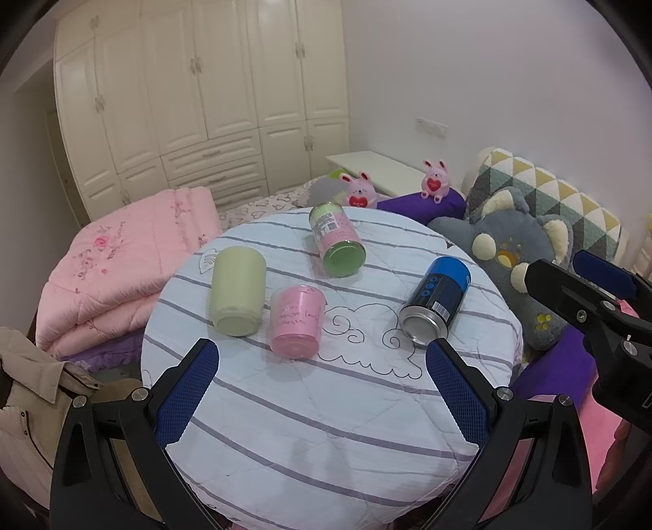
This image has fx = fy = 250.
A gripper closing on the green-and-pink jar at <336, 239> needs an opening of about 6.2 cm.
A string stretched from the grey plush toy at <514, 253> to the folded pink quilt at <122, 261> would measure 136.5 cm.
Between the pink cup at <296, 320> and the grey plush toy at <514, 253>, the one closer to the camera is the pink cup.
Seen from the camera, the blue can at <436, 302> lies at a depth of 25.4 cm.
For the pale green cup at <236, 292> versus the striped white cloth at <326, 428>, closer to the camera is the striped white cloth.
For the green-and-pink jar at <336, 239> versus the folded pink quilt at <122, 261>, closer to the camera is the green-and-pink jar.
